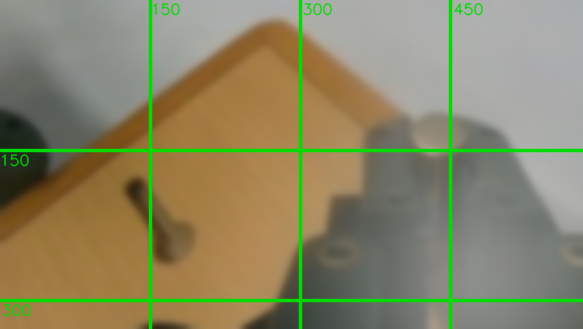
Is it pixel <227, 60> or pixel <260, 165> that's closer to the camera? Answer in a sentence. Comparing pixel <227, 60> and pixel <260, 165>, the smaller distance from the camera belongs to pixel <260, 165>.
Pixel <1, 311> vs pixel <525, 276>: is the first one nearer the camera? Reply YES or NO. NO.
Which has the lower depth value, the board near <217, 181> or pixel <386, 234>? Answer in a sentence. The nearer to the camera, of the board near <217, 181> and pixel <386, 234>, is pixel <386, 234>.
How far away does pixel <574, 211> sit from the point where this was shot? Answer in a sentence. The distance from the camera to pixel <574, 211> is 0.126 meters.
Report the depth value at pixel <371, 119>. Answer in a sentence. Judging by eye, pixel <371, 119> is 0.133 meters from the camera.
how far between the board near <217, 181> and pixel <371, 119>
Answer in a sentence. The Euclidean distance from the board near <217, 181> to pixel <371, 119> measures 0.040 meters.
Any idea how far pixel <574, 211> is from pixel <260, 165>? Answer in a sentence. The Euclidean distance from pixel <574, 211> to pixel <260, 165> measures 0.076 meters.
